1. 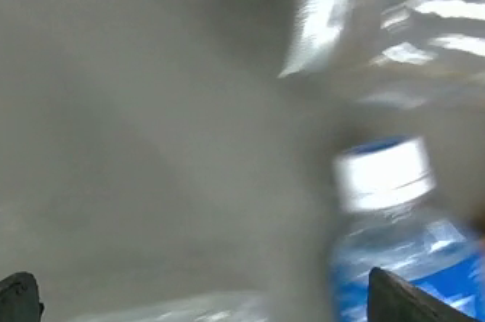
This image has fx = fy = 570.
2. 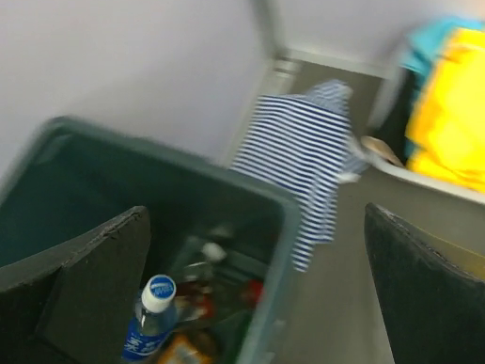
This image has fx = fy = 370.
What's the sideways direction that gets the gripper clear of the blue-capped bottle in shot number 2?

right

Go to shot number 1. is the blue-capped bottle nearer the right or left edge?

right

